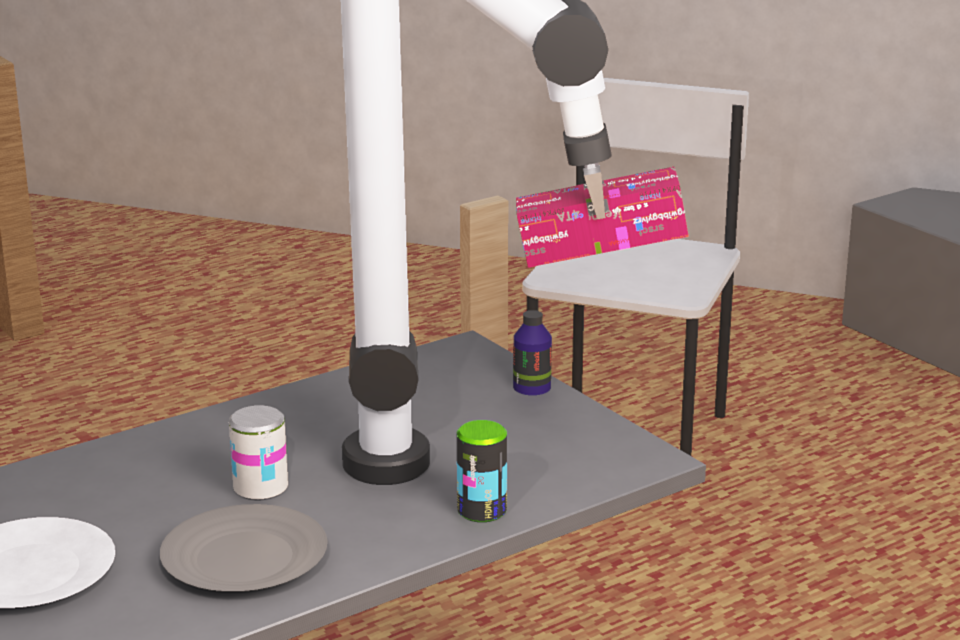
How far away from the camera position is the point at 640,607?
3.566 metres

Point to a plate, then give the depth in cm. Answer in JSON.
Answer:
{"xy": [243, 547], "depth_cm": 219.6}

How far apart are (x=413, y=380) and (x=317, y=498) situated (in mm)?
208

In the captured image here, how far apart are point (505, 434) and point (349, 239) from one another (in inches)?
131.89

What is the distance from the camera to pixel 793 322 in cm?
490.7

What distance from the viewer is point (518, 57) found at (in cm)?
512.6

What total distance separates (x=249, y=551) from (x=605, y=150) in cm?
68.5

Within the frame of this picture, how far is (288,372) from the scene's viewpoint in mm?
4613

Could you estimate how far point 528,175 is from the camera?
526.3 centimetres

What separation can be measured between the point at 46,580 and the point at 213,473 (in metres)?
0.326

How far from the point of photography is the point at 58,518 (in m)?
2.240

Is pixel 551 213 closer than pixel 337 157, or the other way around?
pixel 551 213

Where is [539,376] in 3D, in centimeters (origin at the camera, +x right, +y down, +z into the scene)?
(9.0, 8.5, 259.5)

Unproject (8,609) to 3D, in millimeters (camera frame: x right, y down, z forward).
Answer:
(-570, 350, 2074)

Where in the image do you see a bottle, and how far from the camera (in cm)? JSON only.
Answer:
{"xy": [532, 356], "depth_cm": 257.9}

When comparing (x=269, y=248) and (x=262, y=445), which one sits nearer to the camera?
(x=262, y=445)

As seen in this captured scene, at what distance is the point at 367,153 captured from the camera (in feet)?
7.167

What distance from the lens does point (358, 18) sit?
6.942ft

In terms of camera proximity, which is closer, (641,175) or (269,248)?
(641,175)
